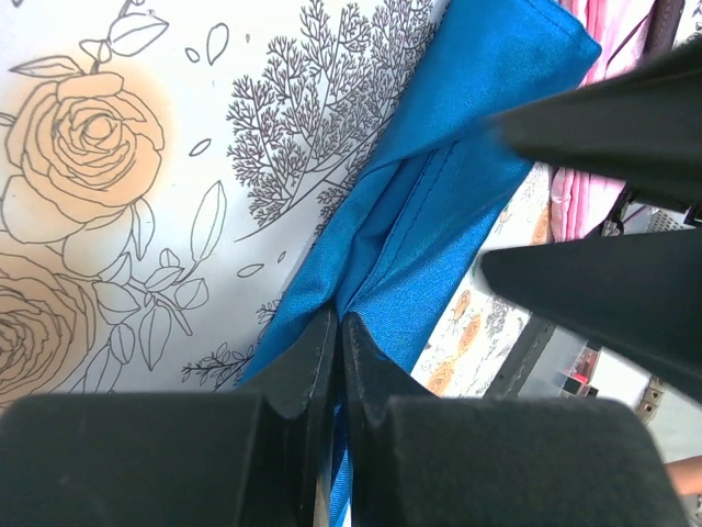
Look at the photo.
The camera's distance to the surface at (385,390) comes out to 79 millimeters.
The picture puts the surface at (38,169) at a depth of 75 millimeters.
In this photo, of the surface at (77,215) and the surface at (374,327), the one closer to the camera is the surface at (77,215).
Of the surface at (278,123) and the surface at (438,334), the one sitting further away is the surface at (438,334).
The camera sees the surface at (283,200) at a depth of 120 millimeters.
